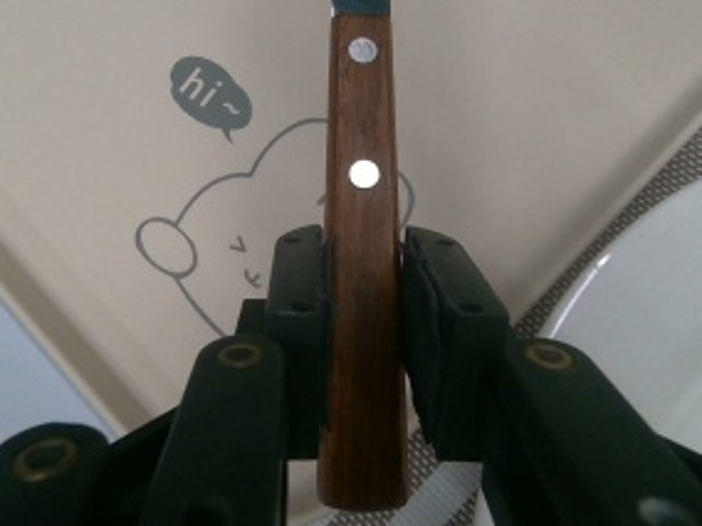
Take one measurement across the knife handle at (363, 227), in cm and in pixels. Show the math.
Physical span ≈ 8.9 cm
Edge pixels: (363, 16), (363, 509)
Apparent span = 509 - 16 = 493 px
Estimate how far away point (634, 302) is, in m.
0.118
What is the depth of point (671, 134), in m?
0.147
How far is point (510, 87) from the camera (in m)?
0.161
